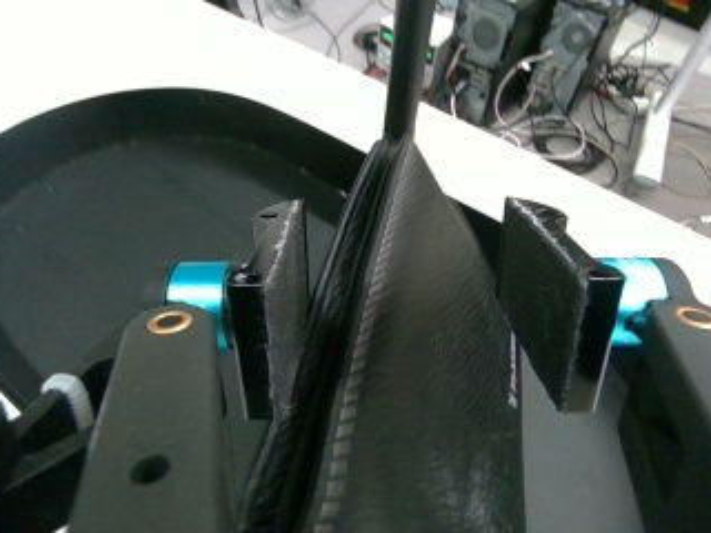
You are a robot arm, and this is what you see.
What is the range offset of the point at <603, 176> behind the point at <25, 114> in millimetres? Number only. -> 1091
What's the camera depth reading for the point at <125, 94> in millimetres? Number only. -> 233
Answer this for the image: the point at <41, 498> closer to the camera than the point at <305, 185>? -> yes
